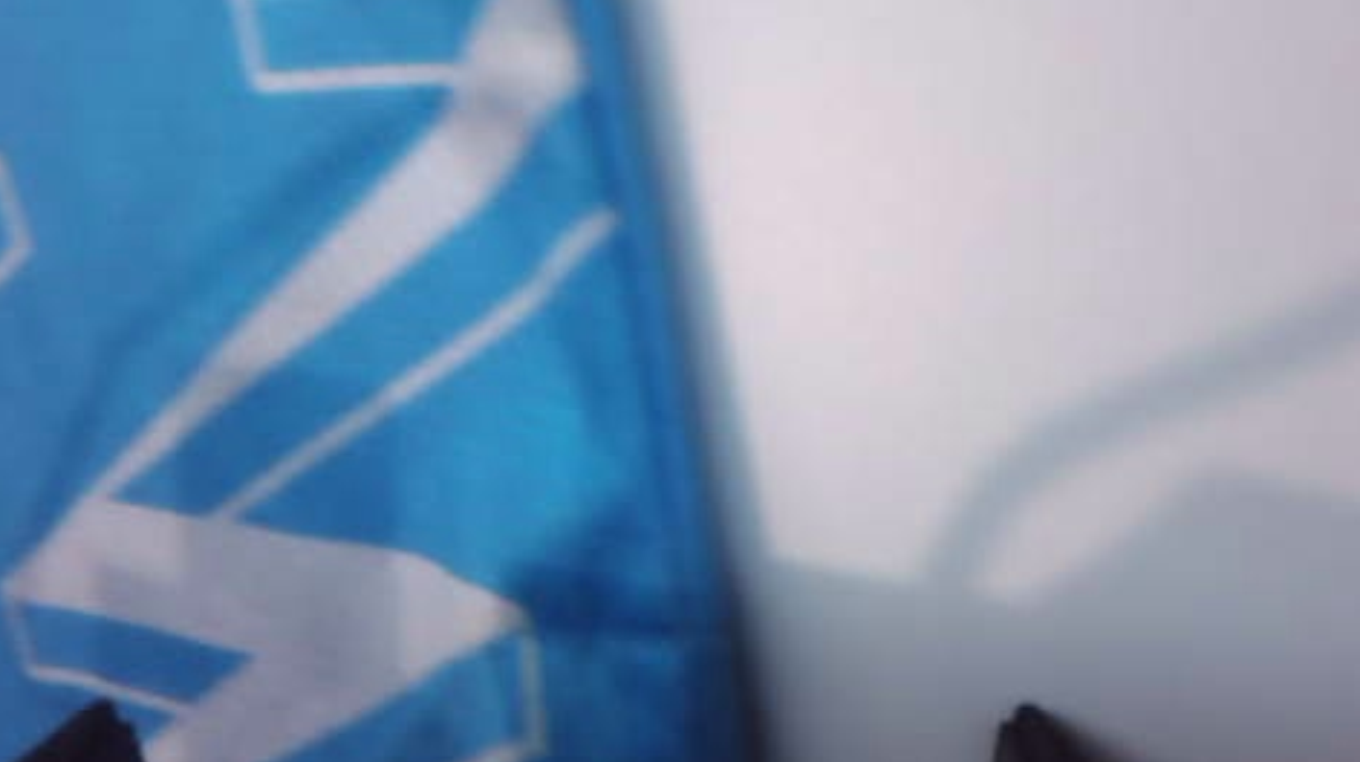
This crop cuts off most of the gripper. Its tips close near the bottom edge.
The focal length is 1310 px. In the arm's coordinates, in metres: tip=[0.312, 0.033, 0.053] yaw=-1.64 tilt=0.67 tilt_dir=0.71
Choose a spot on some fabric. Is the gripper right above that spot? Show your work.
Fabric: at (226, 379)
Where the gripper would land: (734, 643)
Gap right in the image ~ -0.064 m
Gap up in the image ~ 0.017 m
Image right, in the arm's axes = (cos(yaw), sin(yaw)) = (cos(-1.64), sin(-1.64)) = (-0.069, -0.998)
Image up, in the arm's axes = (-sin(yaw), cos(yaw)) = (0.998, -0.069)
Move = gap right * image right + gap up * image up = -0.064 * (-0.069, -0.998) + 0.017 * (0.998, -0.069) = (0.021, 0.063) m
Goal = tip + move = (0.312, 0.033) + (0.021, 0.063) = (0.333, 0.096) m
Distance to move = sqrt(0.021**2 + 0.063**2) = 0.066 m
Lined up (within 0.02 m)? 0.066 >= 0.02, so no
